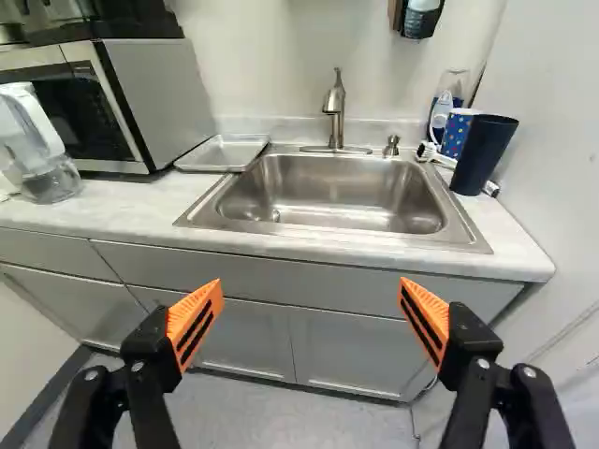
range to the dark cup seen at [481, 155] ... 482 millimetres
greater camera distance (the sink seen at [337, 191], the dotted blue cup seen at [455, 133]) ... the sink
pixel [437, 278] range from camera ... 415 millimetres
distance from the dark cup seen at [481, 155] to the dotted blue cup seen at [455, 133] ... 214 millimetres
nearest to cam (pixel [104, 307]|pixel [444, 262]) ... pixel [444, 262]
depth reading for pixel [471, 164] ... 505 millimetres
